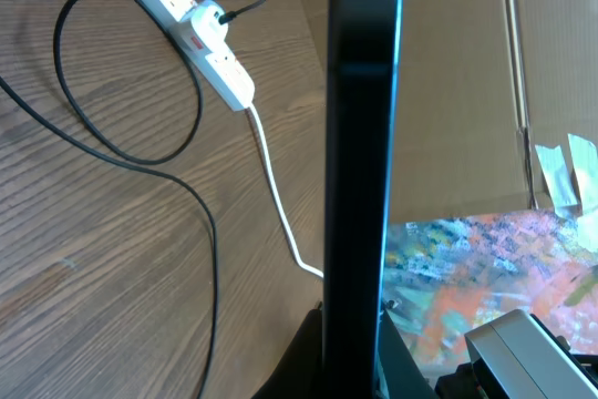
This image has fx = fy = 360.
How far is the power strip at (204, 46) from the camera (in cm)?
47.5
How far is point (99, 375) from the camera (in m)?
0.326
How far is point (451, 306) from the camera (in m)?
1.168
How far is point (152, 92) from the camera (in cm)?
42.4
